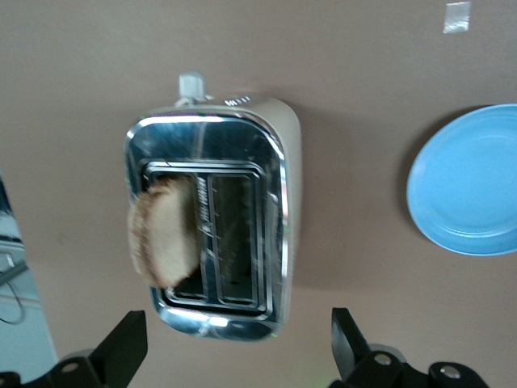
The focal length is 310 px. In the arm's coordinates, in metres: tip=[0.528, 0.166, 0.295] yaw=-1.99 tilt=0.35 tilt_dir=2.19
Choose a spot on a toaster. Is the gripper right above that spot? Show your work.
Toaster: pixel (290, 203)
Spot straight below the gripper: (274, 215)
Error right in the picture ≈ 0.012 m
Error up in the picture ≈ 0.009 m
Picture right, in the arm's axes = (cos(yaw), sin(yaw)) = (cos(-1.99), sin(-1.99)) = (-0.407, -0.913)
Picture up, in the arm's axes = (-sin(yaw), cos(yaw)) = (0.913, -0.407)
Move = error right × picture right + error up × picture up = 0.012 × (-0.407, -0.913) + 0.009 × (0.913, -0.407) = (0.003, -0.015) m
New position = tip + move = (0.528, 0.166) + (0.003, -0.015) = (0.531, 0.151) m
Distance to move = √(0.003² + (-0.015)²) = 0.015 m
Lined up (within 0.02 m)? 0.015 < 0.02, so yes
